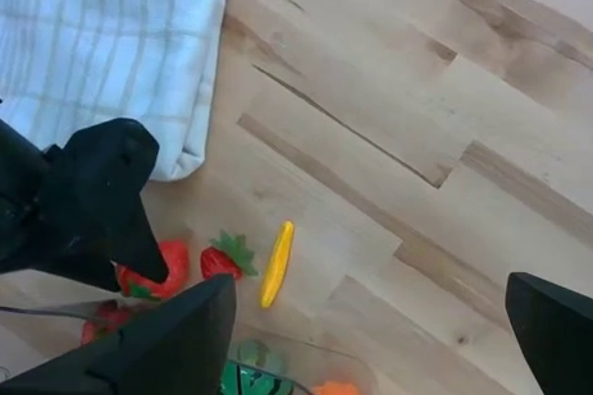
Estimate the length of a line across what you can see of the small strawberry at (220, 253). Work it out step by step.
Actual size ≈ 3.6 cm
Edges: (201, 253), (253, 255)
Apparent size = √((253 − 201)² + (255 − 253)²) = 52 px
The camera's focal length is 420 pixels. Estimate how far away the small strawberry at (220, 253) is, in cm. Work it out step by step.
Distance from the camera = focal length × actual size / apparent size = 420 × 3.6 / 52 = 29.1 cm
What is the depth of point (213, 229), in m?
0.324
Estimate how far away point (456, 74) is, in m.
0.296
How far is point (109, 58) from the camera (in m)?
0.309
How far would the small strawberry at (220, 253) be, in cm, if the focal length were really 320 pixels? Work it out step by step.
Distance from the camera = focal length × actual size / apparent size = 320 × 3.6 / 52 = 22.2 cm
